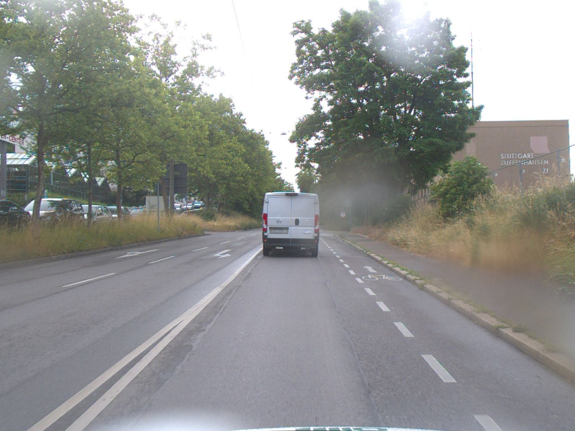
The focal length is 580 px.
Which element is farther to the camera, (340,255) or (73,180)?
(73,180)

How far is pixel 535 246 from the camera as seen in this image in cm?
1162

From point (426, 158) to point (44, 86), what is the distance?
30234 millimetres

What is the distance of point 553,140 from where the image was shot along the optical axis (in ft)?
191

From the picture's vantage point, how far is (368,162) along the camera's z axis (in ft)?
122

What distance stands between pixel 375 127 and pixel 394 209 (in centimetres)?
1027

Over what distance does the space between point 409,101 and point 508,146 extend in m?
26.3

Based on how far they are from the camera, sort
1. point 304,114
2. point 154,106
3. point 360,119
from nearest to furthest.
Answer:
point 154,106, point 360,119, point 304,114

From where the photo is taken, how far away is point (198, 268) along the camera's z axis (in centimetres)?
1620

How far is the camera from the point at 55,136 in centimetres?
2069

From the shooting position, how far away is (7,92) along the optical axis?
62.3 ft

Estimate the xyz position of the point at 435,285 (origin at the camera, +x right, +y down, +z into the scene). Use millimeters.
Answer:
(3004, 1351, 11693)

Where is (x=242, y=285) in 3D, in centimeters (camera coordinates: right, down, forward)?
(-95, 140, 1219)

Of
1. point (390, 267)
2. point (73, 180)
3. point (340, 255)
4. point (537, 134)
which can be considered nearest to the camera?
point (390, 267)

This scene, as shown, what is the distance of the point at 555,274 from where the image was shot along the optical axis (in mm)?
9692

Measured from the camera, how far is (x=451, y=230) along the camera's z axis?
68.3 ft

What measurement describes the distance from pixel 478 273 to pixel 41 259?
43.8 feet

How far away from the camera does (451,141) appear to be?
1433 inches

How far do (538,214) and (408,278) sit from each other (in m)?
3.26

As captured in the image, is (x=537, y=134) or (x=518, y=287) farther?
(x=537, y=134)

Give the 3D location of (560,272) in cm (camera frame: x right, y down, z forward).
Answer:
(463, 92, 968)

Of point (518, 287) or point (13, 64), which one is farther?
point (13, 64)

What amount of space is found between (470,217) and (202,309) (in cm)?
1179
